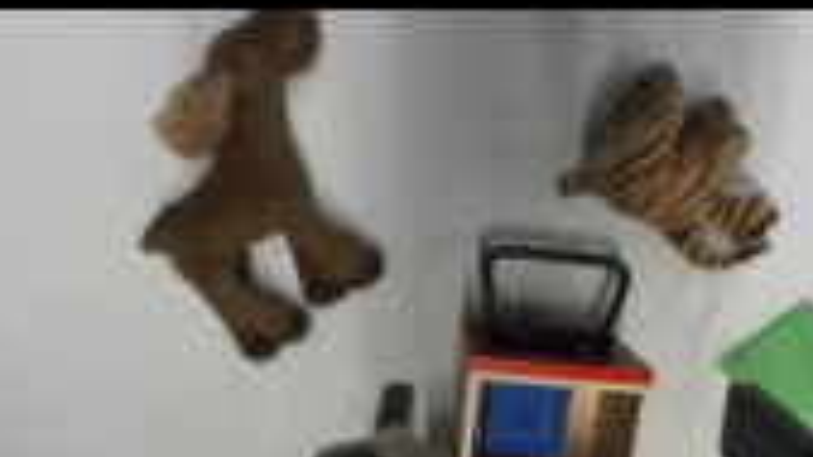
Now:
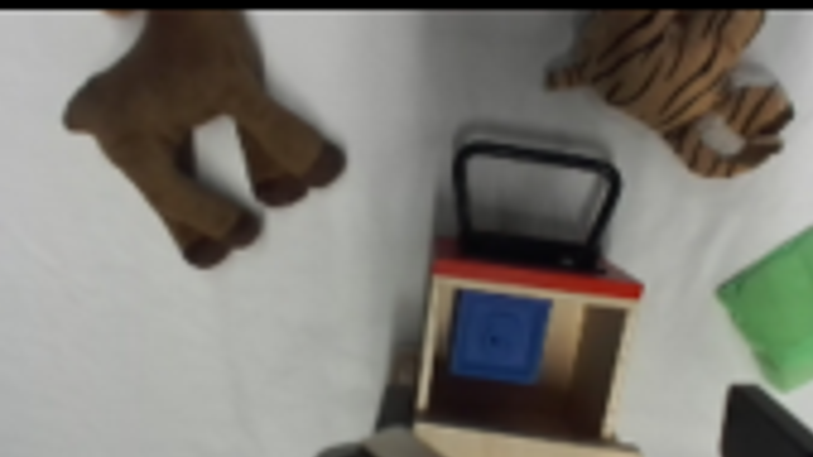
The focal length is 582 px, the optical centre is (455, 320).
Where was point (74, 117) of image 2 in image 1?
[150, 241]
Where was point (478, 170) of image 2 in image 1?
[502, 271]
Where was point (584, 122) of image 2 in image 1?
[594, 223]
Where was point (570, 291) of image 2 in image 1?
[589, 378]
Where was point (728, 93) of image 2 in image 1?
[721, 202]
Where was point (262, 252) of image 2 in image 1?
[310, 346]
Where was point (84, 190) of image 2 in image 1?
[151, 297]
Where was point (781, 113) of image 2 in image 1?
[768, 216]
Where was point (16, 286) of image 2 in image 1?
[88, 382]
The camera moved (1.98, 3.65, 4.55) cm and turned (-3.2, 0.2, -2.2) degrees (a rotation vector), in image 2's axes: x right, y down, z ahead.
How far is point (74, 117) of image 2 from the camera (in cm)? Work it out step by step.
Same point in image 1: (150, 241)
Lens distortion: small
With the camera's turn undone = (150, 241) rotated by (3.2, -0.2, 2.2) degrees = (148, 196)
Parallax in y = 196 - 117 = 79 px
Pixels from centre = 196 - 320 = -124 px
Depth = (focal length * move down - pixels from centre * move ahead) / parallax = (582 * 3.65 - (-124) * 4.55) / 79 = (2124.3 - (-564.2)) / 79 = 2688.5 / 79 = 34.0 cm
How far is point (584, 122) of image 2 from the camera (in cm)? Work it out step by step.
Same point in image 1: (594, 223)
Lens distortion: small
With the camera's turn undone = (594, 223) rotated by (3.2, -0.2, 2.2) degrees = (598, 195)
Parallax in y = 195 - 122 = 73 px
Pixels from centre = 195 - 320 = -125 px
Depth = (focal length * move down - pixels from centre * move ahead) / parallax = (582 * 3.65 - (-125) * 4.55) / 73 = (2124.3 - (-568.75)) / 73 = 2693.05 / 73 = 36.9 cm
